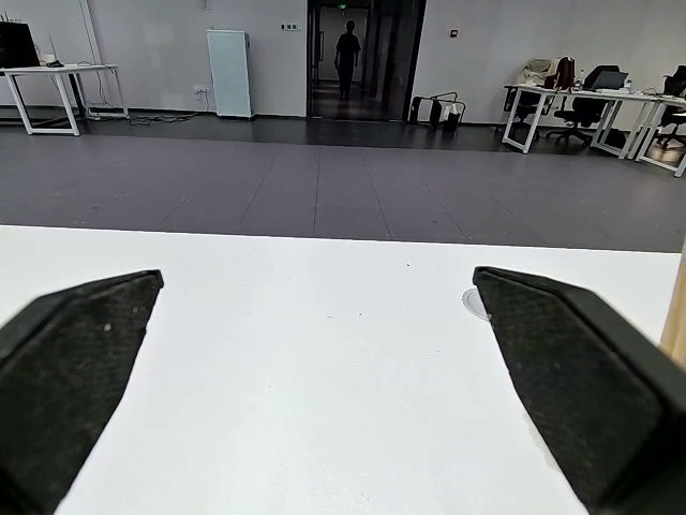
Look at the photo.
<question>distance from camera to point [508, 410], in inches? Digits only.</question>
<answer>10.2</answer>
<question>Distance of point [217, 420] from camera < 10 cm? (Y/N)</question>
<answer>N</answer>
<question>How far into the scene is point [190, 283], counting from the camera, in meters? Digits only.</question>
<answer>0.384</answer>
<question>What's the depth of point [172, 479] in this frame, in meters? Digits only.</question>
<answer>0.203</answer>
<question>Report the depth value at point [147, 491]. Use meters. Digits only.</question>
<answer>0.197</answer>
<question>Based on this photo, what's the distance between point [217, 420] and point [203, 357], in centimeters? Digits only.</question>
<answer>6.7</answer>
